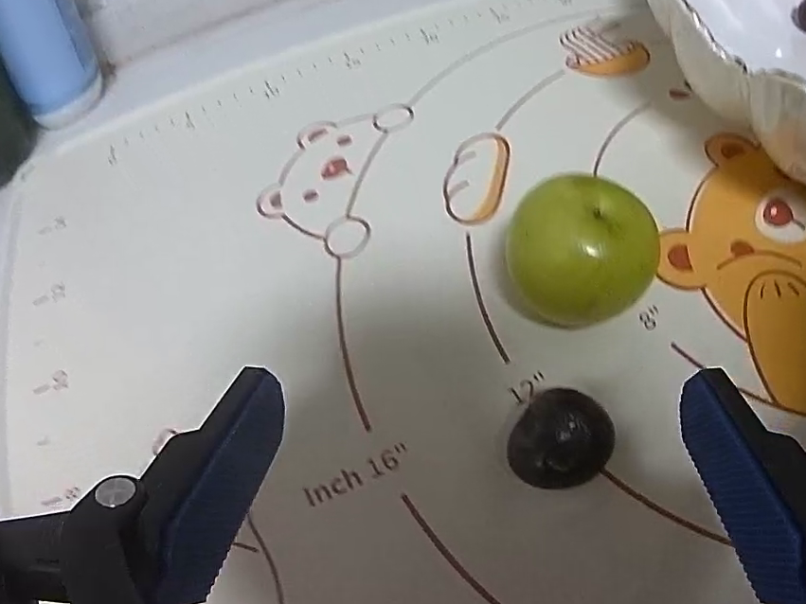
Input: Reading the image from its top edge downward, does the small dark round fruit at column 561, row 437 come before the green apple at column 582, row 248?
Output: No
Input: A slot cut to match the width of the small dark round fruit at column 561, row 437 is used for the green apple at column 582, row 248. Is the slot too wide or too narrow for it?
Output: Too narrow
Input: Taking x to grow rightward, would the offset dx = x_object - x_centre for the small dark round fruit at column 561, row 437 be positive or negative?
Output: Positive
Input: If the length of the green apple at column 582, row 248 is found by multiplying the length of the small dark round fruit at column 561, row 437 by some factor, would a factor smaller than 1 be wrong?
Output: Yes
